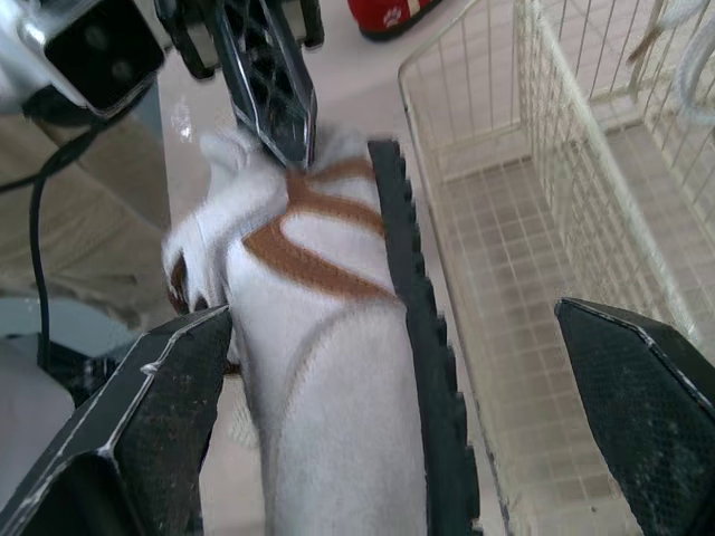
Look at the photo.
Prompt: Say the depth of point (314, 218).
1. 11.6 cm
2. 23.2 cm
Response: 1

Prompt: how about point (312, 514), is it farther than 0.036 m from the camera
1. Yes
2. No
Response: 1

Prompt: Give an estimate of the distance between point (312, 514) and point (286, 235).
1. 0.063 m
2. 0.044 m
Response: 1

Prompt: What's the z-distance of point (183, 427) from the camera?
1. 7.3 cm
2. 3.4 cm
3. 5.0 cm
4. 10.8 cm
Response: 1

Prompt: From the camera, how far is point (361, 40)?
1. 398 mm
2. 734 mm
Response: 1

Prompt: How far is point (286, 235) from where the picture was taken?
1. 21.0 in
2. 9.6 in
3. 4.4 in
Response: 3

